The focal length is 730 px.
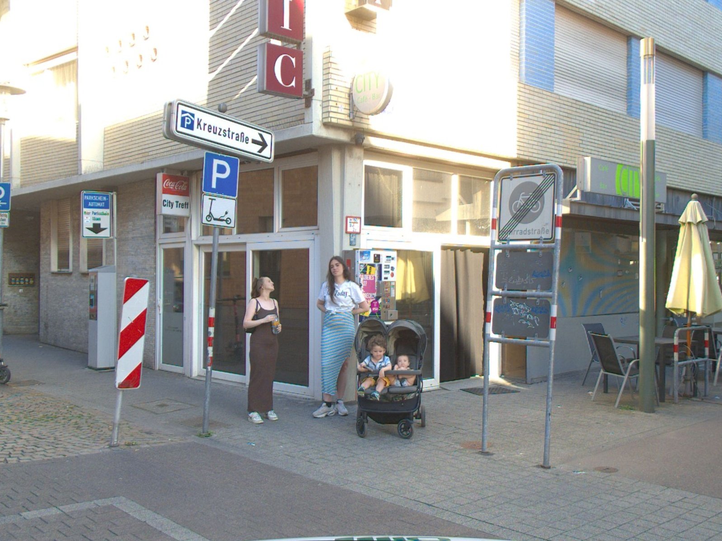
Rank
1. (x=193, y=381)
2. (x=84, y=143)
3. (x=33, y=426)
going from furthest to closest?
(x=84, y=143)
(x=193, y=381)
(x=33, y=426)

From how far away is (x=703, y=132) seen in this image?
15708 mm

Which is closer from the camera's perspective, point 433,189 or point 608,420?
point 608,420

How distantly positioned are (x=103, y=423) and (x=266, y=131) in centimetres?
402

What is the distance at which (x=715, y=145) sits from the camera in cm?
1565

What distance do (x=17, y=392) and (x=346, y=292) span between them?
535 centimetres

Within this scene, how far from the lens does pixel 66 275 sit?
15343 mm

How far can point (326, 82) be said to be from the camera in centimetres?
842

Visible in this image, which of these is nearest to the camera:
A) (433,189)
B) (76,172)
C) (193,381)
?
(193,381)

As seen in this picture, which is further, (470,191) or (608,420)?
(470,191)

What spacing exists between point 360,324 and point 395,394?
141 centimetres

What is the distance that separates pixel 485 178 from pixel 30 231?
12.9 m

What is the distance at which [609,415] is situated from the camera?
868cm

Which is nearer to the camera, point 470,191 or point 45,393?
point 45,393

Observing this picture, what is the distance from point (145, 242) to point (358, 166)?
16.3ft

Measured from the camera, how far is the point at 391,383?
747cm

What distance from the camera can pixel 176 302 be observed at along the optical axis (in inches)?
512

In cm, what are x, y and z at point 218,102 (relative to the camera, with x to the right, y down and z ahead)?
(-205, -231, 1048)

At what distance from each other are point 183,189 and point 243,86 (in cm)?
198

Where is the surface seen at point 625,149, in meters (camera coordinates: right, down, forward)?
(4.74, -2.07, 13.09)

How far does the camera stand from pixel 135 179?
12.3 meters

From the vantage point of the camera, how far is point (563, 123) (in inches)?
457

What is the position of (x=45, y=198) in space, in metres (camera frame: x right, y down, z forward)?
(-6.62, -1.45, 15.21)
